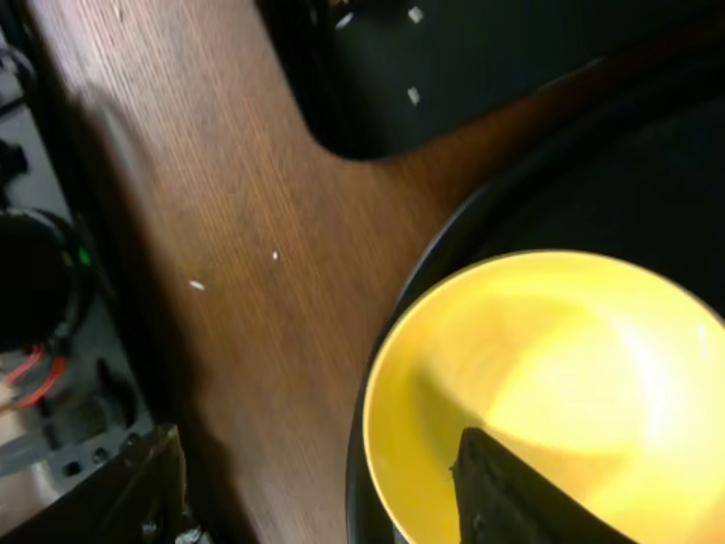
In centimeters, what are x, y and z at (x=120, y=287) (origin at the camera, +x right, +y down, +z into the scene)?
(-11.8, 0.8, 22.9)

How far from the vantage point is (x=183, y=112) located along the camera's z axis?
234 mm

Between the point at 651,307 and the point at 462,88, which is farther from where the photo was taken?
the point at 462,88

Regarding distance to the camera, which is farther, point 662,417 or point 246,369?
point 246,369

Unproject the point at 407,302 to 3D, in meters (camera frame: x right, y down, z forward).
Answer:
(0.017, 0.012, 0.197)

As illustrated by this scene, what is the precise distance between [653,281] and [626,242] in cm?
4.7

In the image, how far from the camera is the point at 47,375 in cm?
21.9

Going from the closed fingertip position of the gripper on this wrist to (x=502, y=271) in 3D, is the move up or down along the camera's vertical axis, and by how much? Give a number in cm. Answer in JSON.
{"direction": "up", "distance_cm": 3.5}

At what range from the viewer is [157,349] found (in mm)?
239

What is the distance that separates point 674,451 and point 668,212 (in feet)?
0.288

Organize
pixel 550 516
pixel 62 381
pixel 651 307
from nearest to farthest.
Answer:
pixel 550 516 → pixel 651 307 → pixel 62 381

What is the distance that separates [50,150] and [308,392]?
16.8 cm

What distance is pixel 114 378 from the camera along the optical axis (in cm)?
21.4

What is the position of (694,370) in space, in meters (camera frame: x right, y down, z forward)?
(0.108, 0.032, 0.170)

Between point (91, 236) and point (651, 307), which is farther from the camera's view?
point (91, 236)

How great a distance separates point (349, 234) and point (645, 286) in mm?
114

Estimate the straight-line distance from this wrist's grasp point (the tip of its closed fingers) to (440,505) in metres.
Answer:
0.112

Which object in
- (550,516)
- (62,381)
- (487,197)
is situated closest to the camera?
(550,516)

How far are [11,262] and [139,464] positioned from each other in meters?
0.148

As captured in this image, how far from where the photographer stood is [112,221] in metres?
0.241

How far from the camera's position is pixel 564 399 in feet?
0.677

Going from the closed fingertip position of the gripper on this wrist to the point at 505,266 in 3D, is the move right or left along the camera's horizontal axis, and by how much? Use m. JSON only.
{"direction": "right", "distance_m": 0.055}

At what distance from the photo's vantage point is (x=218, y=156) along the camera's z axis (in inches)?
9.12

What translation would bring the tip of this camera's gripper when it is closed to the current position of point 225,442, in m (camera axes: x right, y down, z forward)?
(-0.058, 0.049, 0.140)

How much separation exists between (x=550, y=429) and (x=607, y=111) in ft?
0.421

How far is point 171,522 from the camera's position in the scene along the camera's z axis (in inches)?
3.47

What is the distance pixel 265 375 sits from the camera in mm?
230
